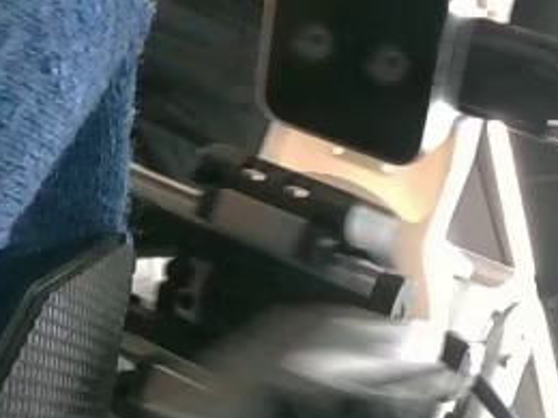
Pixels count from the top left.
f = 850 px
Distance of point [284, 236] relative to point [438, 262] in centimetres? Answer in JSON. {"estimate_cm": 6.7}
Order point [174, 211] and point [438, 262] by distance to the camera: which is closest? Answer in JSON. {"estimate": "point [174, 211]"}
Going by depth from the camera, is point [82, 41] the nearer one relative to point [292, 234]? Answer in JSON. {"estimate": true}
How far back from the lens is point [91, 116] in centimetres? Answer in JSON. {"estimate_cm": 8.9}
closer to camera: point [97, 88] or point [284, 236]? Answer in JSON. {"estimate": "point [97, 88]"}
In three-dimensional space, how far apart are point [91, 116] and point [97, 88] in centimetres? Answer in JSON. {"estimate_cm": 0.7}
How far off is point [292, 234] from point [82, 41] in centimetres? Answer in JSON. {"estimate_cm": 8.3}
